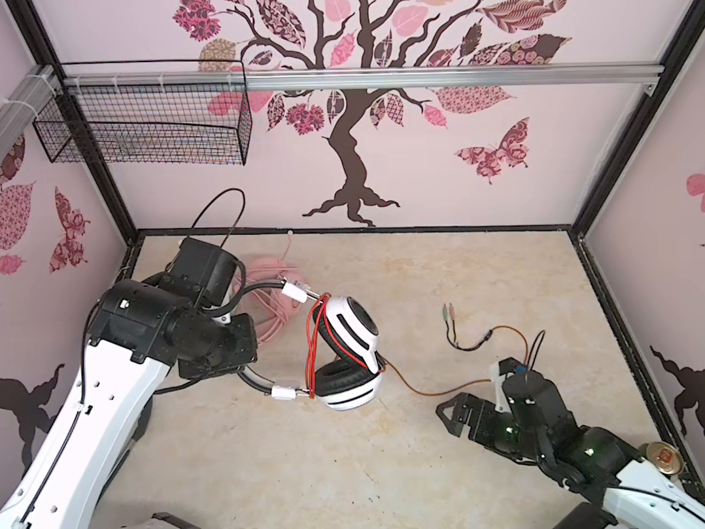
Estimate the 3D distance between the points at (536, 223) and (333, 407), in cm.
92.4
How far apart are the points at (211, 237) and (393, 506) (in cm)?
77.9
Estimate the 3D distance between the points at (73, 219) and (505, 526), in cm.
103.3
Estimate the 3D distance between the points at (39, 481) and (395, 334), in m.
0.76
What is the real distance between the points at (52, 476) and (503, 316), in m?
0.92
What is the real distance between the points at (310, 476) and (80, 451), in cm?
53.5
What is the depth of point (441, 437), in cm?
89.3
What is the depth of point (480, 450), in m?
0.88
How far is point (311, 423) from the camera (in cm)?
91.6
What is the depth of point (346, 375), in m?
0.62
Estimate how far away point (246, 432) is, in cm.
90.8
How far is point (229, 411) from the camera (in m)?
0.93
